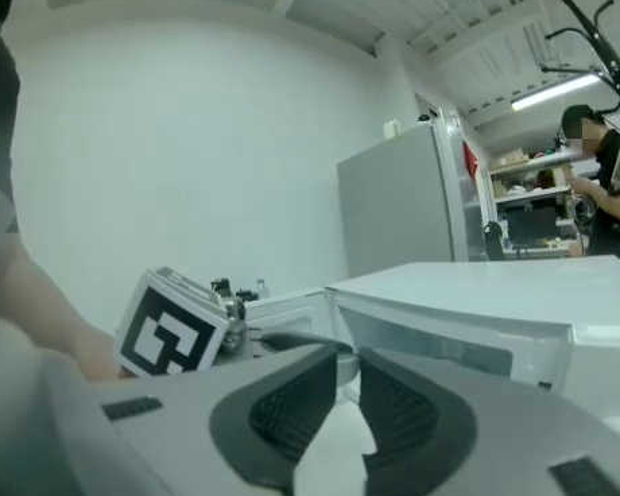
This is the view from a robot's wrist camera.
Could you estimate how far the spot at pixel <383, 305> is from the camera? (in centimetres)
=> Approx. 24.7 cm
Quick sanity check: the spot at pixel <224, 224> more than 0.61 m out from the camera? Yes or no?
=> Yes
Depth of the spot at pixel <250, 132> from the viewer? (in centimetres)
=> Approx. 88.8 cm
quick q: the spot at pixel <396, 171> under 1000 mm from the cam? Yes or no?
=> Yes
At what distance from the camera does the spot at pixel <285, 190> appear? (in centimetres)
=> Approx. 94.8 cm
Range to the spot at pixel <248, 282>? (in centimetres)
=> Approx. 85.6 cm
